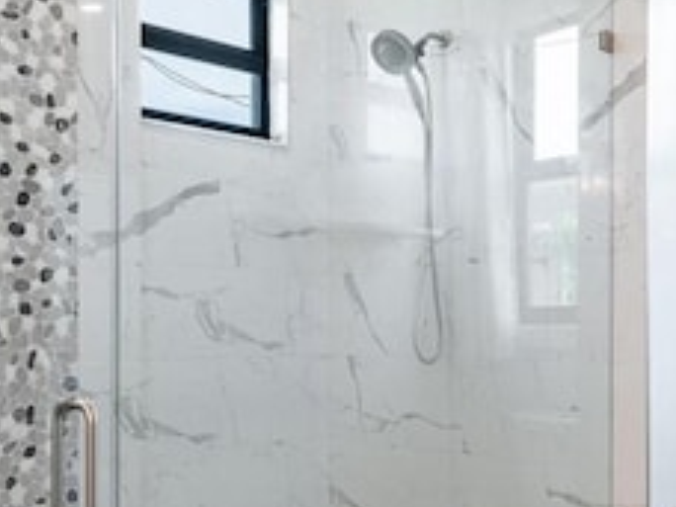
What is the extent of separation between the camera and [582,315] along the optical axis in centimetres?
245

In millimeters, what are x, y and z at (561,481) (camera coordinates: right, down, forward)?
(582, 605, 2380)

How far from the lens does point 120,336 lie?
2141 mm

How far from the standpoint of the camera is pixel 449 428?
2.31 m

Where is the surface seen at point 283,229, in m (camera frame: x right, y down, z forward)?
(-0.15, -0.06, 2.39)

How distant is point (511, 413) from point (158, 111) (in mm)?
1187

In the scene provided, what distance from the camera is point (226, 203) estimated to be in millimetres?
2342

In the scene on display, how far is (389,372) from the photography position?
233 centimetres

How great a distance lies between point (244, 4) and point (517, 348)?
3.74ft

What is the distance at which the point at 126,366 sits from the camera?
7.01 feet

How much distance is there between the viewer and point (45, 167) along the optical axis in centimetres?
227

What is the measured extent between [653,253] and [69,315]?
1.51m

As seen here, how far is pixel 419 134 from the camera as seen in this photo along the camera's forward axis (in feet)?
7.84

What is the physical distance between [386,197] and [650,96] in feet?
2.40

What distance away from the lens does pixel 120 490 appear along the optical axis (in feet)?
6.73

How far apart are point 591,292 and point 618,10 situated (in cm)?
75

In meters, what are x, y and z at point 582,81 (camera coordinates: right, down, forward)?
(0.64, -0.45, 2.51)

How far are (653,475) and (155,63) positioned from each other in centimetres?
164
